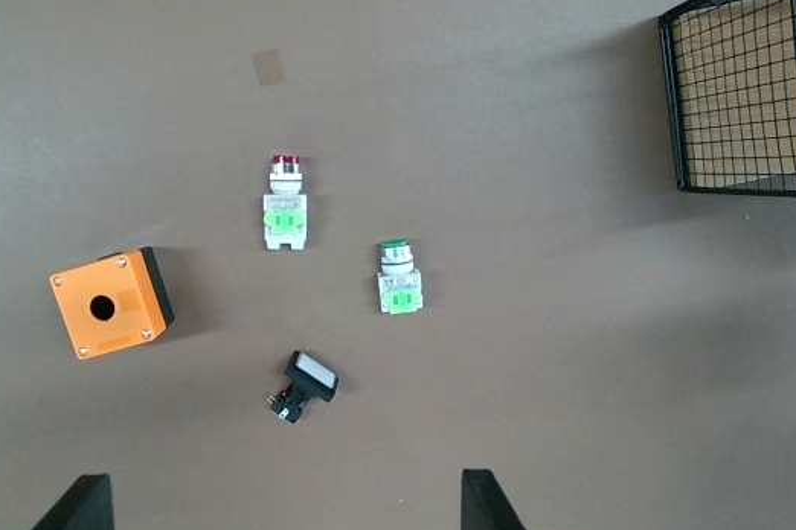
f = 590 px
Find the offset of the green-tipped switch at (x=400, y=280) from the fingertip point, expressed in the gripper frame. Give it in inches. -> 2.9 inches right, 0.6 inches up, 14.2 inches forward
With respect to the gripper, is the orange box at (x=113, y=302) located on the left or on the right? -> Left
